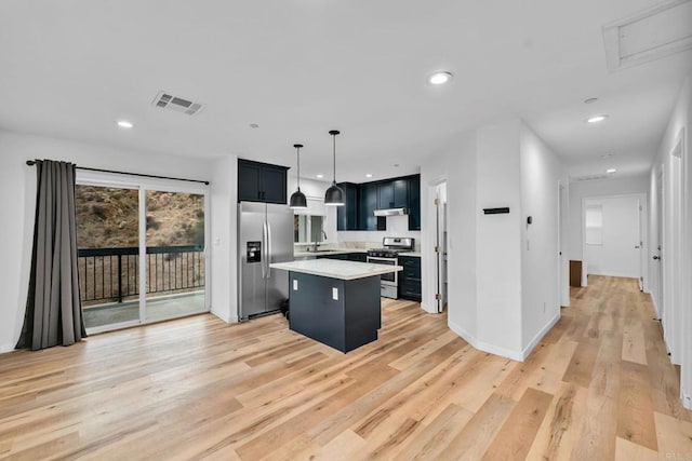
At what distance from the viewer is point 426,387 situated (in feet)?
8.79

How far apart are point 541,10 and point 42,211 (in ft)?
16.6

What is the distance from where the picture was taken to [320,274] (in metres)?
3.44

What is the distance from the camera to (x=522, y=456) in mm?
1859

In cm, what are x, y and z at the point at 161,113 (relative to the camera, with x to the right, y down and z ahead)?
(-180, -114, 299)

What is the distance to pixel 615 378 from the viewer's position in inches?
110

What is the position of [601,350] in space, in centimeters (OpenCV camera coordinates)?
(287, 135, 344)

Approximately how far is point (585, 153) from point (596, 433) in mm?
4098

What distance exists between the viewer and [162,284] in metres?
5.07

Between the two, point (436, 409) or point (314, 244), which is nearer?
point (436, 409)

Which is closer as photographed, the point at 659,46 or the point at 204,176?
the point at 659,46

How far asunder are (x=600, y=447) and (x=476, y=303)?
1.72m

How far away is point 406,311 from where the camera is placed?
5.08m

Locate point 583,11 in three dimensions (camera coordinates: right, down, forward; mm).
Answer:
(1255, -1160, 1621)

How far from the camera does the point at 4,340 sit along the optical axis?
3.49m

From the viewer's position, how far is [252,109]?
291 cm

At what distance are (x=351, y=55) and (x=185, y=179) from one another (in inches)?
149

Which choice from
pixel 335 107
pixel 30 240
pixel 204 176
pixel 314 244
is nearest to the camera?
pixel 335 107

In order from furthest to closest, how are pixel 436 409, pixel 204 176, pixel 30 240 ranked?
1. pixel 204 176
2. pixel 30 240
3. pixel 436 409

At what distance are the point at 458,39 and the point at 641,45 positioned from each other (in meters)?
1.19

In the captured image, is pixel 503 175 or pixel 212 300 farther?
pixel 212 300

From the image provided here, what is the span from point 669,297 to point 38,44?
19.1ft

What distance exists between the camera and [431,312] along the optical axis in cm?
498
